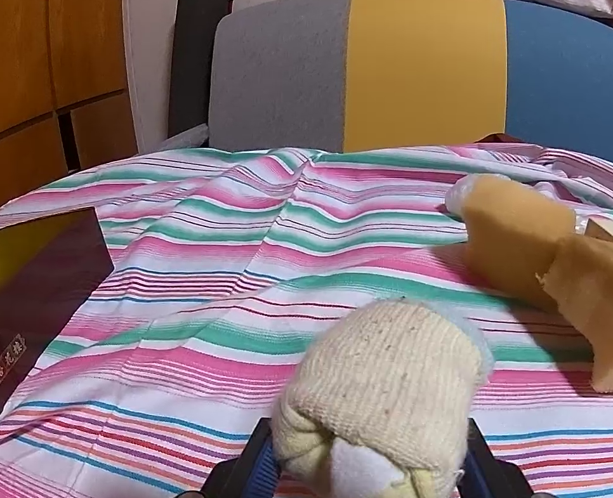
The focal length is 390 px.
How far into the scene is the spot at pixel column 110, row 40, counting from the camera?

It's 116.2 cm away.

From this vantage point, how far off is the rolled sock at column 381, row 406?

Maybe 8.3 cm.

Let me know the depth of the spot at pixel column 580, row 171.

The depth is 38.9 cm.

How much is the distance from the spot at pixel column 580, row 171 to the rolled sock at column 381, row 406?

About 46.0 cm, straight-line.

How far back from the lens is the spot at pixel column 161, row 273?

Estimated at 26.6 cm.

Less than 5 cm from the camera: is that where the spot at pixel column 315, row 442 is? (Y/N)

N.

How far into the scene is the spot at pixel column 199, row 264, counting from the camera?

Looks like 26.9 cm.

